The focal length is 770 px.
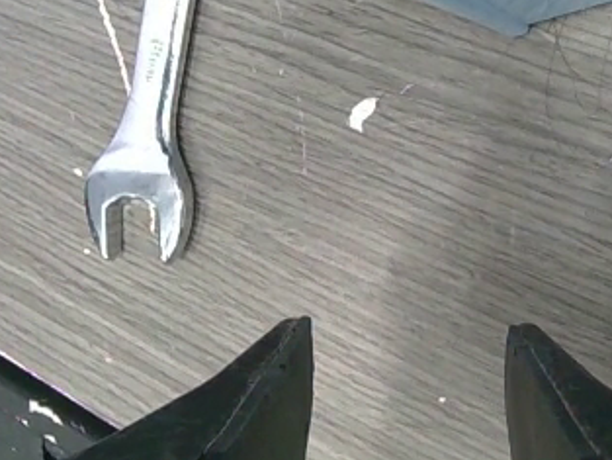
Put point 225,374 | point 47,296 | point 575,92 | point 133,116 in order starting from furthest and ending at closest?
point 47,296
point 133,116
point 575,92
point 225,374

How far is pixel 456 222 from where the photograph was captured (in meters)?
0.179

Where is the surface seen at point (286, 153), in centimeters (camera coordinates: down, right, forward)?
(-1.9, -0.4, 20.0)

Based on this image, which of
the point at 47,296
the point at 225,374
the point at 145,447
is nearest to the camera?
the point at 145,447

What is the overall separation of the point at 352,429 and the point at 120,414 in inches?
3.06

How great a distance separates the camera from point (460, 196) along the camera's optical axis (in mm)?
178

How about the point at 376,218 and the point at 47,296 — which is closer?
the point at 376,218

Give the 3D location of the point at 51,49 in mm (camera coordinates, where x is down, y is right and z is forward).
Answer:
(-52, -73, 236)

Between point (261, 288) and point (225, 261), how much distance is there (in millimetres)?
13

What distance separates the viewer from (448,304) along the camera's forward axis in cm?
18.2

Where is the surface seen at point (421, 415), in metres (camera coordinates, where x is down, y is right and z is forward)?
(0.046, 0.029, 0.189)

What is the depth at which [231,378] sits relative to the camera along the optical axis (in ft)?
0.372

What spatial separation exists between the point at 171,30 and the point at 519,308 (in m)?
0.116

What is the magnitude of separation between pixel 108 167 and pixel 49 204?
3.0 centimetres

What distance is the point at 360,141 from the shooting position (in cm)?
18.9

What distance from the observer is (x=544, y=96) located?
0.166 meters

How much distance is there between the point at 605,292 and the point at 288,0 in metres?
0.105

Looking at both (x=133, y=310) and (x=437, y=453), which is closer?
(x=437, y=453)

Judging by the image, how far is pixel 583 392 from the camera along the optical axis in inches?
3.92

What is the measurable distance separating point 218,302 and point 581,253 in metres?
0.100

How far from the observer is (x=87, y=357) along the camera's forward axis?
242 mm

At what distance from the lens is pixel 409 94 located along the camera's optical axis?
0.182 metres

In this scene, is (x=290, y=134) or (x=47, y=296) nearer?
(x=290, y=134)
